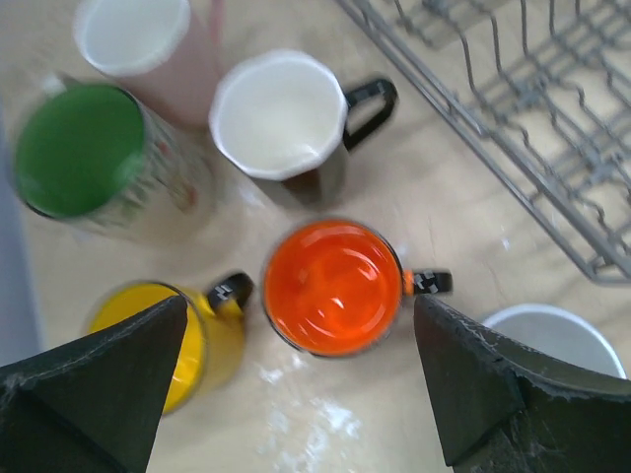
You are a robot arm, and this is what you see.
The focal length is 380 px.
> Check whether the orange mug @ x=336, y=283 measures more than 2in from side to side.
yes
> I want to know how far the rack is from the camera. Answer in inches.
~13in
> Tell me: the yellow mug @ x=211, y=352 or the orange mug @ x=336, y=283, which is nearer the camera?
the yellow mug
